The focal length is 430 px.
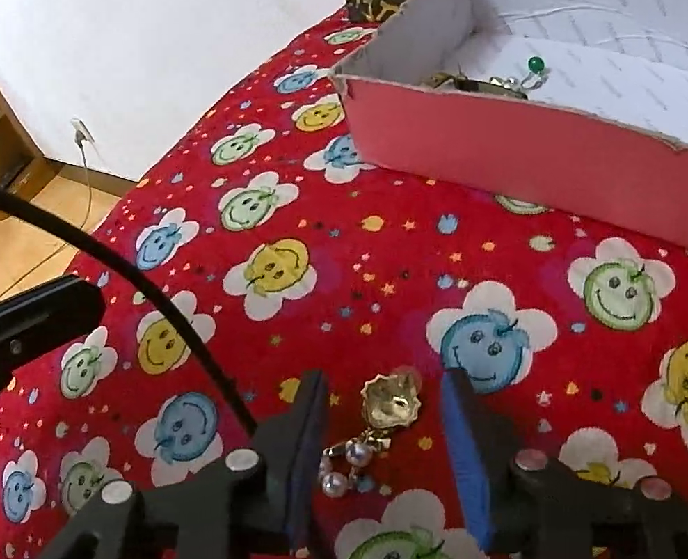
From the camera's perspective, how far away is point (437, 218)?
0.166 metres

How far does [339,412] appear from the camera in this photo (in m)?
0.133

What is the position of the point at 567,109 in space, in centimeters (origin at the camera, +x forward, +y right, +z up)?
(11.1, 6.8, 5.3)

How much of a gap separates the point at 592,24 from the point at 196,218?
0.894 feet

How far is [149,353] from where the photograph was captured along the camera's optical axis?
0.169m

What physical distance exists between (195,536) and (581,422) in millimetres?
106

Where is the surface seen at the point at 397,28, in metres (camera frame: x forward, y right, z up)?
(0.190, 0.025, 0.129)

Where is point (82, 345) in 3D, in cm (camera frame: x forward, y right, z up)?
(18.5, -13.3, -3.4)

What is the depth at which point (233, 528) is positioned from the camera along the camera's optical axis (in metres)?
0.063

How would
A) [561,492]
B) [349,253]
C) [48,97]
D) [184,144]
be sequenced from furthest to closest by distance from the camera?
[48,97]
[184,144]
[349,253]
[561,492]

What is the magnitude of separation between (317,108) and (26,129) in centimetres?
204.0

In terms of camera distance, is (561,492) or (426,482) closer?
(561,492)

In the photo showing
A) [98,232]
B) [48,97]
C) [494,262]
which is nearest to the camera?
[494,262]

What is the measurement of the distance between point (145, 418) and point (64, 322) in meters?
0.051

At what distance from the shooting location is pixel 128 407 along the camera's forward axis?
0.156 m

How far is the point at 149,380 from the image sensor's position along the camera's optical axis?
0.161 m

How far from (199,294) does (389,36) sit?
15.2 centimetres

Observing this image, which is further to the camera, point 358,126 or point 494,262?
point 358,126

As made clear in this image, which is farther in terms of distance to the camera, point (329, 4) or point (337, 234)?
point (329, 4)

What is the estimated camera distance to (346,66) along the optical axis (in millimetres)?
167

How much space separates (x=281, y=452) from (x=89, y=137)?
4.469 ft

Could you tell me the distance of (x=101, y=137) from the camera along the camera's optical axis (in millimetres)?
1039

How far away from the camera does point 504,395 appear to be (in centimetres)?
11.9
